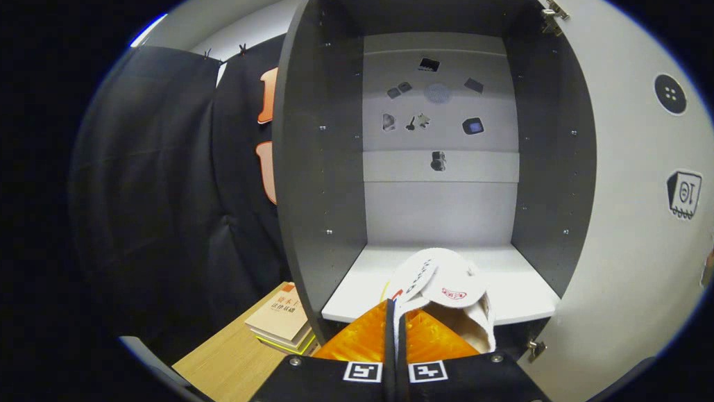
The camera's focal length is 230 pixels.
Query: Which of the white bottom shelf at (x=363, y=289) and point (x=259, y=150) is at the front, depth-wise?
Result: the white bottom shelf at (x=363, y=289)
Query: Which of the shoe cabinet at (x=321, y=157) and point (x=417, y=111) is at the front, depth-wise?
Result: the shoe cabinet at (x=321, y=157)
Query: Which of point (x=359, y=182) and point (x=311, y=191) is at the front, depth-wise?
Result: point (x=311, y=191)
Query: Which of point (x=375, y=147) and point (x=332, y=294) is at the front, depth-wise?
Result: point (x=332, y=294)
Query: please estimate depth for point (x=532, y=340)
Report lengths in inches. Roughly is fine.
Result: 7 inches
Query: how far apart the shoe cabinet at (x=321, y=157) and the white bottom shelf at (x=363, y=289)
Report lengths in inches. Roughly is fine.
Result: 8 inches
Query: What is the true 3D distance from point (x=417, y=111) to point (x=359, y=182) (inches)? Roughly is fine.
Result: 8 inches
